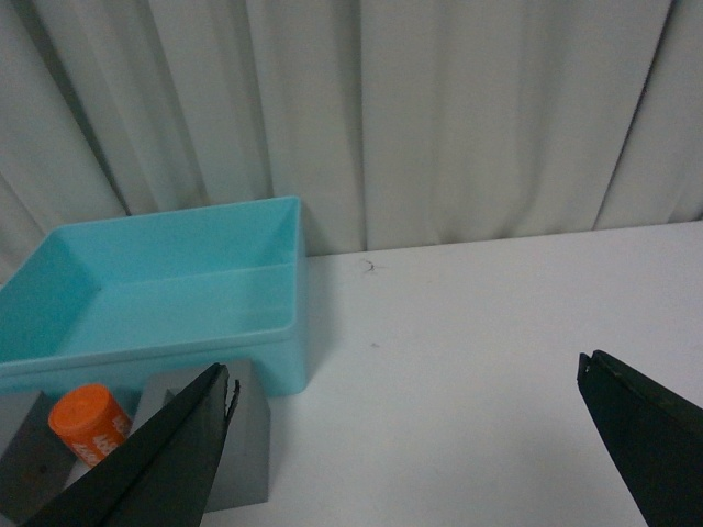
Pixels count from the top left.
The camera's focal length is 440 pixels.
vertical error from the tool axis to the matte gray square-recessed cube @ (x=37, y=461), wrist view ... 25 cm down.
forward gap from the fingertips along the gripper's axis to the matte gray square-recessed cube @ (x=37, y=461) ... 15 cm.
the matte gray square-recessed cube @ (x=37, y=461) lateral offset from jaws ... 27 cm left.
